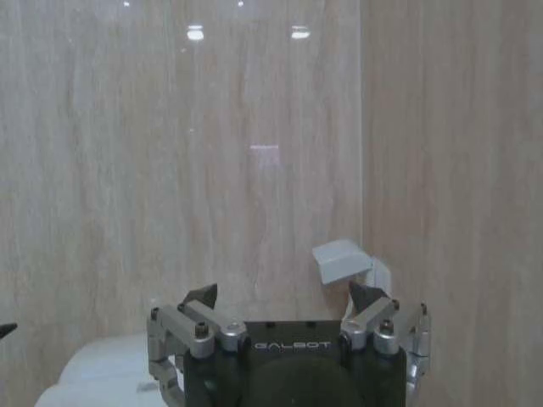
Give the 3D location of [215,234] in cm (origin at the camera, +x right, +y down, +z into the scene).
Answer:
(-12.9, 4.6, 60.6)

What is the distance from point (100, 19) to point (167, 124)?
215 mm

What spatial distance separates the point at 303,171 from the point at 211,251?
0.243 m

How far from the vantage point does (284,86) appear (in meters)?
0.612

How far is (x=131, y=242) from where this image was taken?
0.592 m

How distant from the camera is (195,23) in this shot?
1.947ft

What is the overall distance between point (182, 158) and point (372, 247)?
0.429 meters

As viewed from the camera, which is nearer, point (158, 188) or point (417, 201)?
point (417, 201)

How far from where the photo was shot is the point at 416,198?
0.436m

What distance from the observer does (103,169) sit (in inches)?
22.88

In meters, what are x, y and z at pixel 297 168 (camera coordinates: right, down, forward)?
(0.051, -0.064, 0.616)

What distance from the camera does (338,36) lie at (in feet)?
2.036

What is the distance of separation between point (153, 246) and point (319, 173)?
386 mm

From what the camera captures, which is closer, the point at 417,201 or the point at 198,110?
the point at 417,201

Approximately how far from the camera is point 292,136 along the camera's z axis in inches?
24.20

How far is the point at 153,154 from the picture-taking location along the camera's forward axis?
0.590 metres

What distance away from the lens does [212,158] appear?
0.600 meters

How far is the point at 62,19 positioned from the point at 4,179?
0.913 feet

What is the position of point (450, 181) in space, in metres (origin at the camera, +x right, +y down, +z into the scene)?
(0.238, -0.025, 0.368)

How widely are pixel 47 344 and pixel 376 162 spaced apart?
0.769 m
